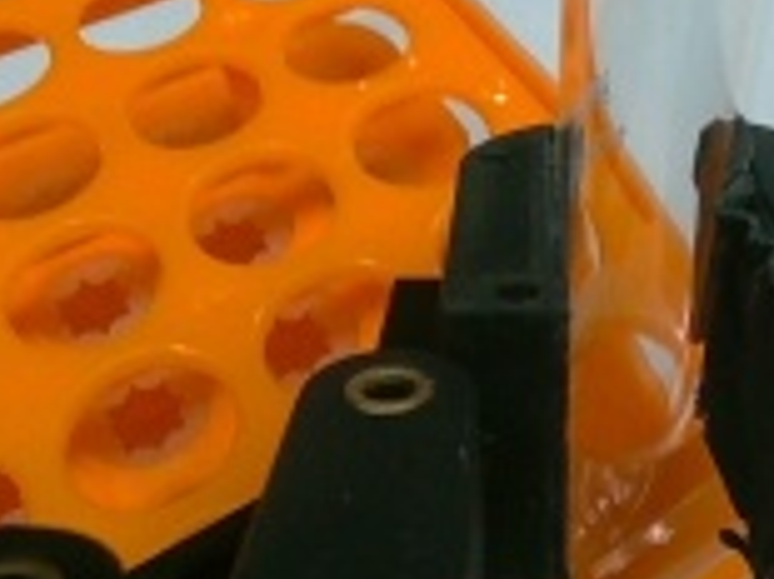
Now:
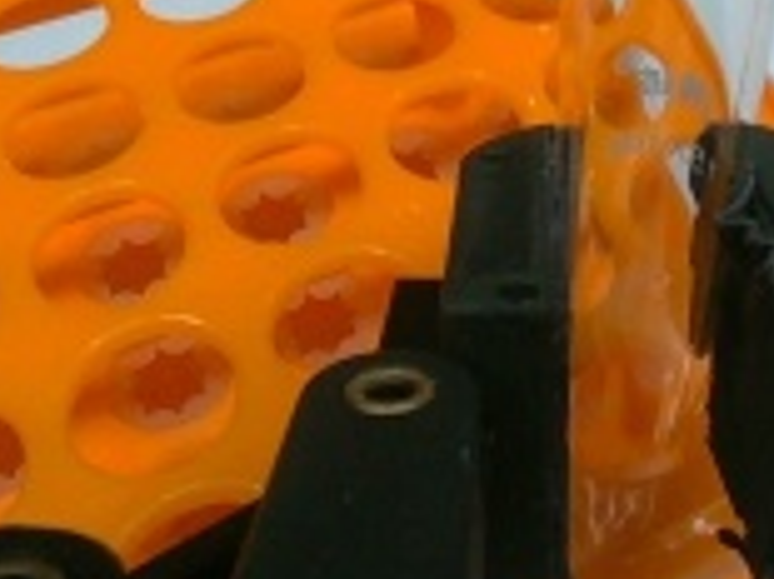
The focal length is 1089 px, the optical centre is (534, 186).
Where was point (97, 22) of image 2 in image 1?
out of view
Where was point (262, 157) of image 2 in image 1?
[58, 254]
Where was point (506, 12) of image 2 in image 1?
[321, 72]
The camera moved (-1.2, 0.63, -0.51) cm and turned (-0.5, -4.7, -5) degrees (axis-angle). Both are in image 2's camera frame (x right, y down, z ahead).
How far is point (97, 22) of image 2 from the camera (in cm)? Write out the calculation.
Match in image 1: out of view, so can't triangulate
Estimated depth ≈ 16.1 cm
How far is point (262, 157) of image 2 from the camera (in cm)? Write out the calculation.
Match in image 1: (58, 254)
Lens distortion: small
With the camera's turn undone = (58, 254) rotated by (0.5, 4.7, 5) degrees = (157, 206)
Shift in x = 157 - 262 = -105 px
Pixels from centre = 157 - 534 = -377 px
Depth = (focal length × move right - pixels from centre × move ahead) / shift = (1089 × (-1.2) - (-377) × (-0.51)) / (-105) = (-1306.8 - 192.27) / (-105) = -1499.07 / (-105) = 14.3 cm
